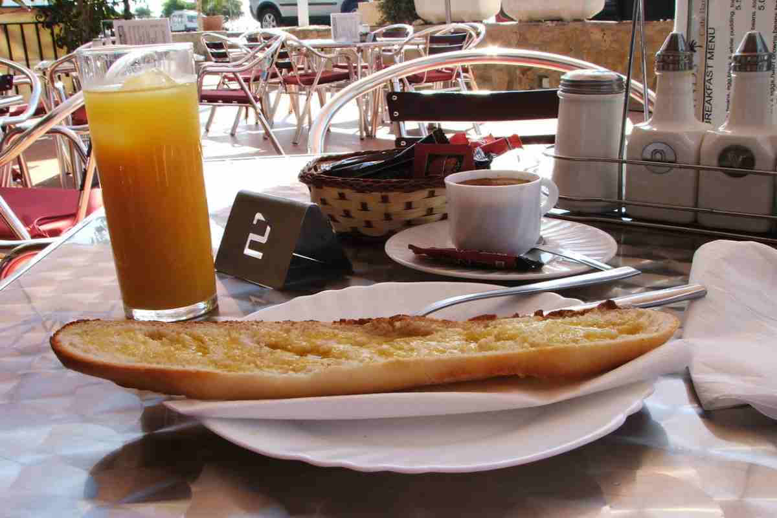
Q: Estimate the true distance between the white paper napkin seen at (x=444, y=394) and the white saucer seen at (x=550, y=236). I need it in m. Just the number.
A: 0.320
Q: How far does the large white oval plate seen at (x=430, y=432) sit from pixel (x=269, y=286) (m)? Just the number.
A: 0.255
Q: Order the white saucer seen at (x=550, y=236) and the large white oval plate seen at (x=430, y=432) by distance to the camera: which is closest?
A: large white oval plate
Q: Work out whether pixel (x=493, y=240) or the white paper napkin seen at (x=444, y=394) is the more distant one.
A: pixel (x=493, y=240)
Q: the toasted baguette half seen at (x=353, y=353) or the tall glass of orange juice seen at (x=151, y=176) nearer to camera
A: toasted baguette half
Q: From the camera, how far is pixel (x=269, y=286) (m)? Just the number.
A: 0.701
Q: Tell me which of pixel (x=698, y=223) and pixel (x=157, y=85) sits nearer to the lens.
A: pixel (x=157, y=85)
